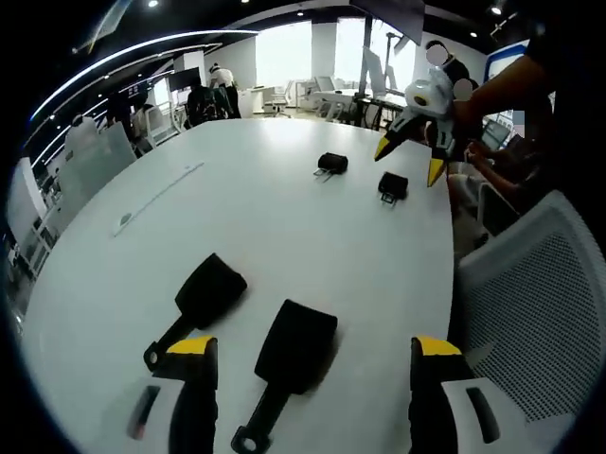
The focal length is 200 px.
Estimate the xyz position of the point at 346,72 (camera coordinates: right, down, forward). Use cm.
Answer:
(63.8, -333.0, 282.3)

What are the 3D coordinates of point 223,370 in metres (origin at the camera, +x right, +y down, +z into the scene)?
(-0.082, 0.117, 0.143)

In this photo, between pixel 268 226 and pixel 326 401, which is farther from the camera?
pixel 268 226

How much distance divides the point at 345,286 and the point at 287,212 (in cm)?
13.9

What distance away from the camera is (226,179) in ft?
1.180

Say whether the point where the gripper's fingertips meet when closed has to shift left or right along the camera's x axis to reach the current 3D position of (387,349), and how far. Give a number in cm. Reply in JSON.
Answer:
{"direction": "right", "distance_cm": 6.6}

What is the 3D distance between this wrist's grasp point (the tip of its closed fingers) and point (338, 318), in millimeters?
71

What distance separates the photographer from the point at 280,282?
0.209 metres

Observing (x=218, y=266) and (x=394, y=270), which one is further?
(x=394, y=270)

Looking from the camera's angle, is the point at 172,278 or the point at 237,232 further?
the point at 237,232

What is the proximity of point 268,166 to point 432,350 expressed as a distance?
404 mm

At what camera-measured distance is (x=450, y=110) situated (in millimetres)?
212

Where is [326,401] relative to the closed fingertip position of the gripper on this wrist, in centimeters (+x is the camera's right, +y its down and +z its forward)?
(0.7, 7.5, 1.3)

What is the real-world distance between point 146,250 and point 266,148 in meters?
0.371

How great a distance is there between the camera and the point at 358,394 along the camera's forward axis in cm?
13.2

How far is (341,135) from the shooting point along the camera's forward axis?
524 millimetres

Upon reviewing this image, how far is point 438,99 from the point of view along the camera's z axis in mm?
199

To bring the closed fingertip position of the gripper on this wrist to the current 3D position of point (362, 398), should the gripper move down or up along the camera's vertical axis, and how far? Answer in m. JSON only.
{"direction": "down", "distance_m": 0.074}

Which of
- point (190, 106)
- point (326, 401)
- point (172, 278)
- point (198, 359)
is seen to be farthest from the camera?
point (190, 106)

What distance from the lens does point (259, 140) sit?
1.665ft

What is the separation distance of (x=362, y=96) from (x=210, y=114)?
7.222 feet

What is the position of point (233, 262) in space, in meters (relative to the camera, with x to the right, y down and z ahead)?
(-0.096, 0.024, 0.226)

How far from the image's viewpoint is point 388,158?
423 mm

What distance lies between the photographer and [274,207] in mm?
294

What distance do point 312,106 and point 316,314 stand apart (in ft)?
14.467

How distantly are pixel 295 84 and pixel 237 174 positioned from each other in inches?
169.02

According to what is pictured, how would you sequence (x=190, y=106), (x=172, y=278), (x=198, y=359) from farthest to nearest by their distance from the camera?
(x=190, y=106) > (x=172, y=278) > (x=198, y=359)
